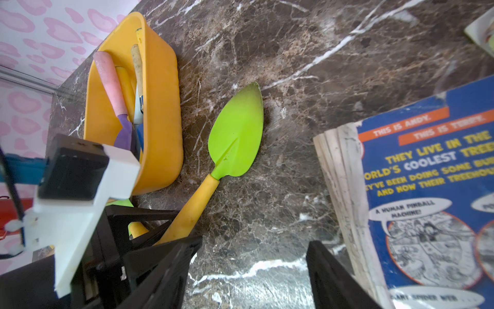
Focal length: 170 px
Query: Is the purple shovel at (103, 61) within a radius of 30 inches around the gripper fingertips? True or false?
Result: true
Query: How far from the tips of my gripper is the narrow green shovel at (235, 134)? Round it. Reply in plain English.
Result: From the fingertips, the distance to the narrow green shovel at (235, 134) comes to 5 inches.
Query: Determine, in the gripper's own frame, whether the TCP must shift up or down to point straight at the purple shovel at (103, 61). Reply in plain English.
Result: In the gripper frame, pointing straight at the purple shovel at (103, 61) requires the gripper to move up.
